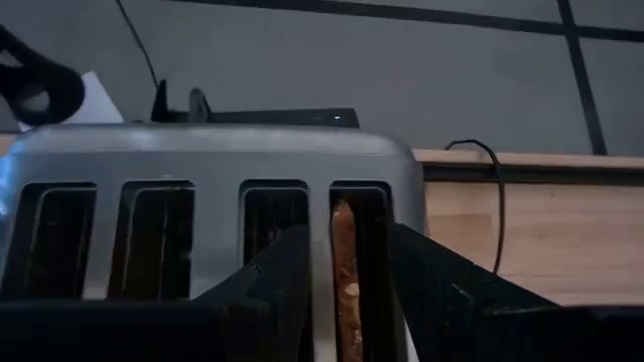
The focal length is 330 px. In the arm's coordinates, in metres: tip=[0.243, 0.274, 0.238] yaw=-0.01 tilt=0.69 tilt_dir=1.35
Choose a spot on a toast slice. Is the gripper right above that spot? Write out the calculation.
Toast slice: at (345, 272)
Spot straight below the gripper: (327, 257)
Gap right in the picture ≈ 0.009 m
Gap up in the picture ≈ -0.007 m
Picture right, in the arm's axes = (cos(yaw), sin(yaw)) = (cos(-0.01), sin(-0.01)) = (1.000, -0.010)
Picture up, in the arm's axes = (-sin(yaw), cos(yaw)) = (0.010, 1.000)
Move = gap right × picture right + gap up × picture up = 0.009 × (1.000, -0.010) + (-0.007) × (0.010, 1.000) = (0.009, -0.007) m
New position = tip + move = (0.243, 0.274) + (0.009, -0.007) = (0.252, 0.267) m
Length of the move = √(0.009² + (-0.007)²) = 0.011 m
Lined up (within 0.02 m)? 0.011 < 0.02, so yes
